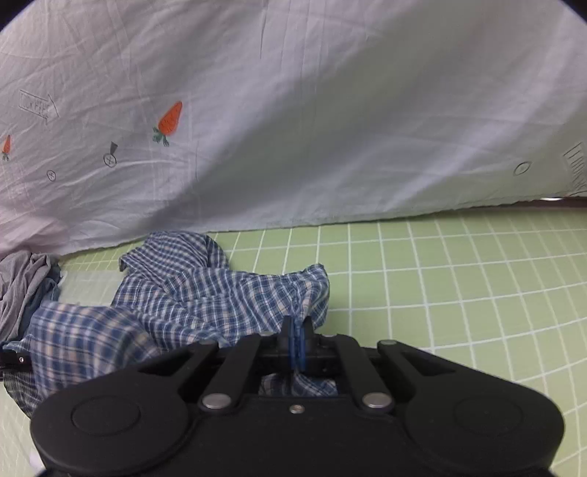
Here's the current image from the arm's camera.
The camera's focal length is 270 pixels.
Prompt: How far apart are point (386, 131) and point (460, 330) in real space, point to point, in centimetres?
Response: approximately 21.8 centimetres

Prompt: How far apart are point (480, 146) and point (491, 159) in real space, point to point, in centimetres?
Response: approximately 1.9 centimetres

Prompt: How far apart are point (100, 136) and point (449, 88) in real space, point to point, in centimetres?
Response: approximately 47.3 centimetres

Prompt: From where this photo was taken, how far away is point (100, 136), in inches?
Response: approximately 12.2 inches

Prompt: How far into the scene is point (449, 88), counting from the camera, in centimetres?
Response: approximately 21.3 centimetres

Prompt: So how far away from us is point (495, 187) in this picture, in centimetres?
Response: approximately 26.1 centimetres

